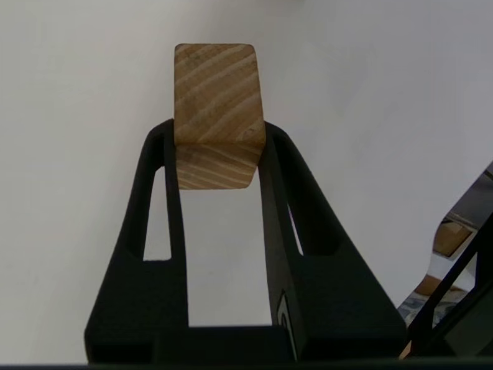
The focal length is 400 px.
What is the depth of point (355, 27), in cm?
25.2
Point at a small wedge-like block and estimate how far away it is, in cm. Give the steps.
Pixel: (217, 115)
Edges: (174, 116), (263, 116)
Size in pixels = 263 − 174 = 89 px
True size ≈ 2.6 cm
Distance = focal length × true size / size in pixels = 400 × 2.6 / 89 = 11.7 cm
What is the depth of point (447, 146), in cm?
28.1
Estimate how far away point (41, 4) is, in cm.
25.4
